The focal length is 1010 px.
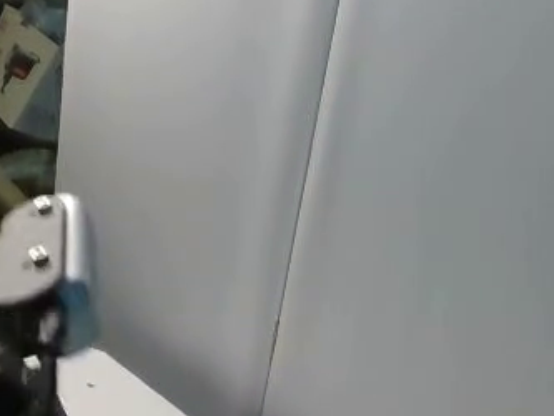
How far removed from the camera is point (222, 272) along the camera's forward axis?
3.515ft

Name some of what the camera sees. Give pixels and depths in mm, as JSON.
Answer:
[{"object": "grey partition wall", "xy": [506, 168], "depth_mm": 803}]

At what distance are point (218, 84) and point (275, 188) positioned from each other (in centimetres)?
12.5

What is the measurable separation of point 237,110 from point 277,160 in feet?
0.232

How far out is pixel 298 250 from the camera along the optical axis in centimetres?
98.4

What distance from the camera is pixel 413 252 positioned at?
2.893 ft

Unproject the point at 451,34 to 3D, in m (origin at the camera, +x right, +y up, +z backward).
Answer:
(0.138, 0.138, -0.823)

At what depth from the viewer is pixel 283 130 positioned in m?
0.973

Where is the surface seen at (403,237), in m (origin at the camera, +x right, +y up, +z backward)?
(0.110, -0.026, -0.888)

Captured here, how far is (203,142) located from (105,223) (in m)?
0.217

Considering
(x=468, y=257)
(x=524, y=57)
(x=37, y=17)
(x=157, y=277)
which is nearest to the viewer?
(x=524, y=57)

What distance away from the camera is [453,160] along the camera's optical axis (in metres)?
0.838

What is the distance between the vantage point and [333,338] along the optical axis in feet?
3.179

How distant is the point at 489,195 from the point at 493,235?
0.032 m

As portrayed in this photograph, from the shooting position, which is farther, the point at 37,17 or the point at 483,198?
the point at 37,17

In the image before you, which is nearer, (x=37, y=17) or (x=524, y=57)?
(x=524, y=57)

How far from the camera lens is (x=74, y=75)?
1.209 m

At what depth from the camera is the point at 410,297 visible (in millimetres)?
892
